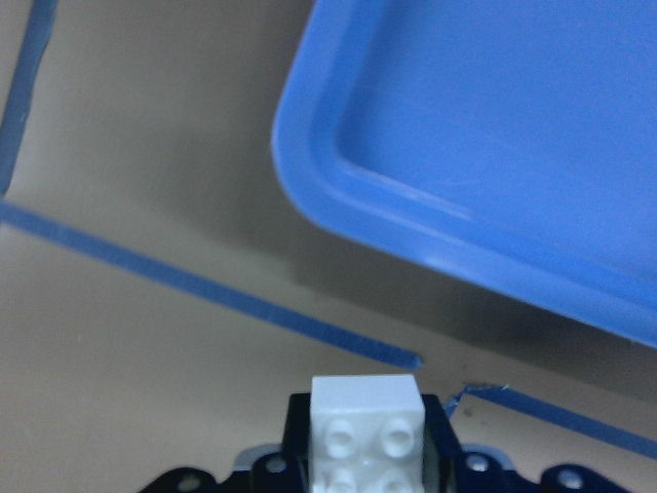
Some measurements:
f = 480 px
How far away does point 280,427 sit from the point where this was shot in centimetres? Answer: 25.4 centimetres
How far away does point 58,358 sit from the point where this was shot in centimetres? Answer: 24.0 centimetres
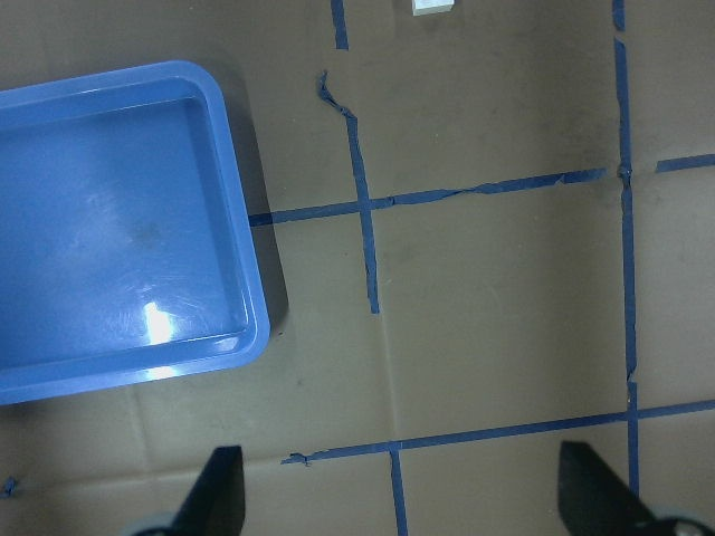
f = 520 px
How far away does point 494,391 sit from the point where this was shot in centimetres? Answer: 50.5 centimetres
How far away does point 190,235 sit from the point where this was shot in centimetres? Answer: 47.3 centimetres
